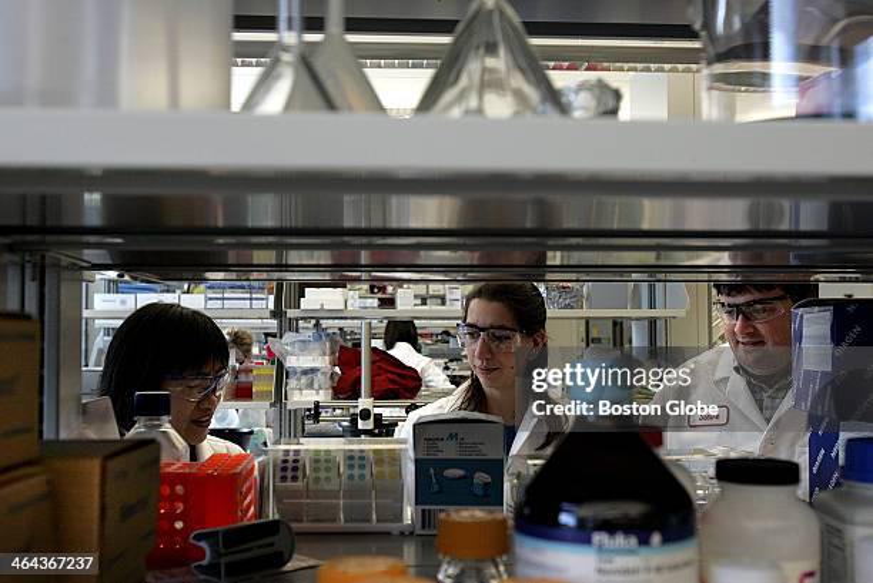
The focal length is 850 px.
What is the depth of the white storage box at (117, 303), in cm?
333.8
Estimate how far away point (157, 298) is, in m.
3.354
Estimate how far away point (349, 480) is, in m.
0.982
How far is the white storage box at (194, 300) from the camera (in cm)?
341.0
